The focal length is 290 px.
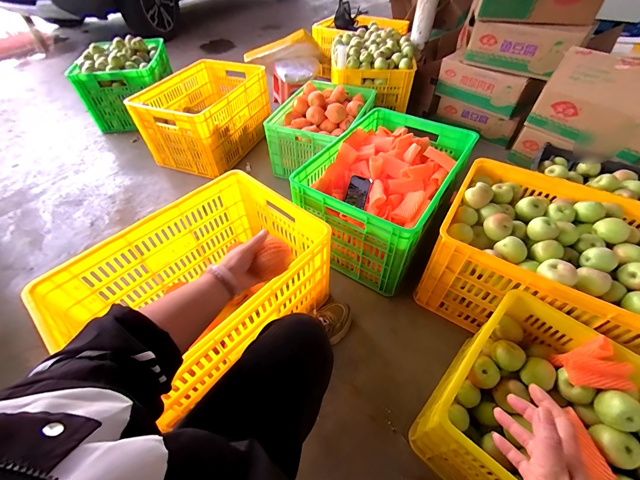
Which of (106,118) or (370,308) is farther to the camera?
(106,118)

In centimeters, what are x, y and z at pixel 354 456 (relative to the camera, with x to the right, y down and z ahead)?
(8.1, 51.4, 68.0)

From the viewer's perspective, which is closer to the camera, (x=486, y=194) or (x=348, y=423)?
(x=348, y=423)

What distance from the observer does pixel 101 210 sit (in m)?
1.21

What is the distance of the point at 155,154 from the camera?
4.634 feet

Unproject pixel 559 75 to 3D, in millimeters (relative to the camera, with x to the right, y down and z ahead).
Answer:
(909, -623, 1088)

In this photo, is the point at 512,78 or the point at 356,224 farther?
the point at 512,78

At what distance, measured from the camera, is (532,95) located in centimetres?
122.9

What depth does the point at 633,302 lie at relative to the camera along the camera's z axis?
2.043 feet

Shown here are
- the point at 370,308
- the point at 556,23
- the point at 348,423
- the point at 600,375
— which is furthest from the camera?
the point at 556,23

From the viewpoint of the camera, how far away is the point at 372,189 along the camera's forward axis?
3.092 feet

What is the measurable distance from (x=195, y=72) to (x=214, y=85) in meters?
0.11

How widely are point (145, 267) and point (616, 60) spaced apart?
1.66 meters

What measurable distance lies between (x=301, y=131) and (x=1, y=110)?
1.67m

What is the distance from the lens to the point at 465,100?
145.7 cm

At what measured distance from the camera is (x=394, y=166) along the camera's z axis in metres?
0.98

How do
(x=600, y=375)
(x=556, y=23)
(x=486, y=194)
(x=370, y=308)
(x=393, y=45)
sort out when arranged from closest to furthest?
1. (x=600, y=375)
2. (x=486, y=194)
3. (x=370, y=308)
4. (x=556, y=23)
5. (x=393, y=45)

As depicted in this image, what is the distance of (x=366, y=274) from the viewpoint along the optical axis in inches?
38.58

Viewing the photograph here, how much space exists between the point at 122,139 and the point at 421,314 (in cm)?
175.9

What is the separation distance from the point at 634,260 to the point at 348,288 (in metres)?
0.75

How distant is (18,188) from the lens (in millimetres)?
1269

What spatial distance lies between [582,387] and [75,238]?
1.60 m

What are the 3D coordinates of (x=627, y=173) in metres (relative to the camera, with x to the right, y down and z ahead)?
(1.013, -0.220, 0.946)
